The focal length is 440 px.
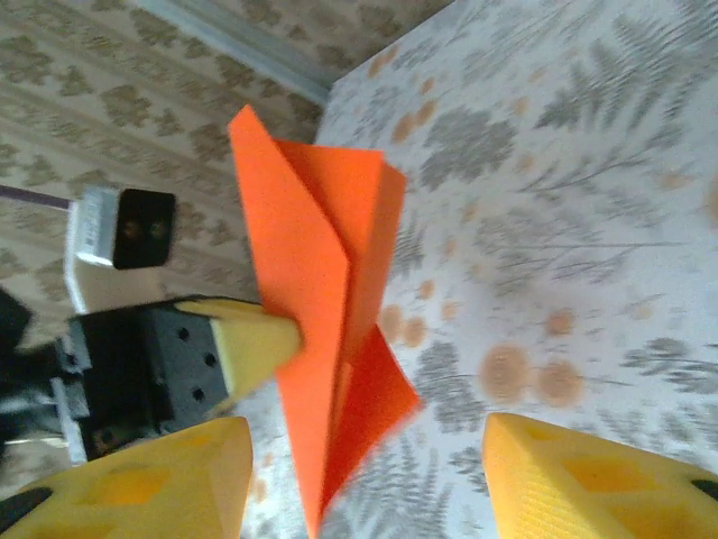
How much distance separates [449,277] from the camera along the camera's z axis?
0.378m

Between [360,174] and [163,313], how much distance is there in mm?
112

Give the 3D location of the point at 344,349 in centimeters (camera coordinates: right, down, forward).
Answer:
(-0.8, 3.8, 20.6)

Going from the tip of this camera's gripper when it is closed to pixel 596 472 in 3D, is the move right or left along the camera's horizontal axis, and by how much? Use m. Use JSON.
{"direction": "right", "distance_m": 0.037}

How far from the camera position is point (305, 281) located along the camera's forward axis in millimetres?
206

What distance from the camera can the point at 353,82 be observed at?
698mm

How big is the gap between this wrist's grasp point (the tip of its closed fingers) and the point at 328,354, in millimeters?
112

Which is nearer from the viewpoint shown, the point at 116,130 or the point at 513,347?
the point at 513,347

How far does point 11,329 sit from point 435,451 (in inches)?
11.17

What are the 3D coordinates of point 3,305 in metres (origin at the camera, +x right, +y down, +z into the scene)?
(-0.189, 0.019, 0.228)

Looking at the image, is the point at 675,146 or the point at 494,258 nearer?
the point at 675,146

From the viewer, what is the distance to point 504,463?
0.269 feet

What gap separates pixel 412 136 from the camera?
0.498 m

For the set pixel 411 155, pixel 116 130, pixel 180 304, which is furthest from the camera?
pixel 116 130

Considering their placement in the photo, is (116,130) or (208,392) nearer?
(208,392)

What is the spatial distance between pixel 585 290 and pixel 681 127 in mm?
108

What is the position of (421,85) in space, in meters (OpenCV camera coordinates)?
(0.069, -0.216, 0.514)

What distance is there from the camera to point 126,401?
204mm

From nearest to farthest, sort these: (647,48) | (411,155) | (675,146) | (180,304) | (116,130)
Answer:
(180,304) → (675,146) → (647,48) → (411,155) → (116,130)

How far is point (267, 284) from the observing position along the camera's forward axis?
21.5 centimetres

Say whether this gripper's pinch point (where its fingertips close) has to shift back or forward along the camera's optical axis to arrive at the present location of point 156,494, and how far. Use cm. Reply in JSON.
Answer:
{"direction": "back", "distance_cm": 3.1}

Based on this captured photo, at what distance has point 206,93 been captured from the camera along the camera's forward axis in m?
0.736

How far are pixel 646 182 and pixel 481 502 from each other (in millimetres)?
226

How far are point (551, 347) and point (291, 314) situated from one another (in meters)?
0.171

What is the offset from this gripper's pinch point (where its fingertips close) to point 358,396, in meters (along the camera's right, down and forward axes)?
(-0.003, 0.028, 0.125)

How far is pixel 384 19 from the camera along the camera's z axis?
0.620 meters

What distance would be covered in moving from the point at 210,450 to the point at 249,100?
2.591 ft
